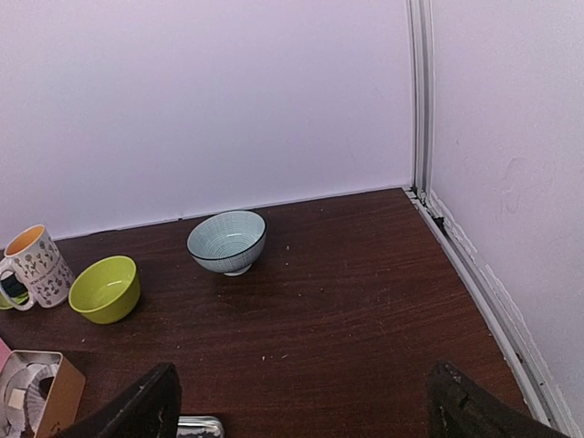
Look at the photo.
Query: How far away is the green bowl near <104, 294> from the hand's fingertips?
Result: Estimated at 42.9 centimetres.
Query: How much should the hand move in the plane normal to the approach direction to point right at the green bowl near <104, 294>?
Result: The gripper should go 29.5 centimetres left and 18.0 centimetres down.
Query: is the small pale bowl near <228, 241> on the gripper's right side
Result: nope
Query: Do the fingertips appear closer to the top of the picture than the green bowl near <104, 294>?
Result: Nope.
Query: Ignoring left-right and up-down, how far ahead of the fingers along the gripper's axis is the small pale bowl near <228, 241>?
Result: Roughly 33.5 centimetres.
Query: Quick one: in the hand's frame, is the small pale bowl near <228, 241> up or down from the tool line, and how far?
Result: It's 12.6 centimetres down.
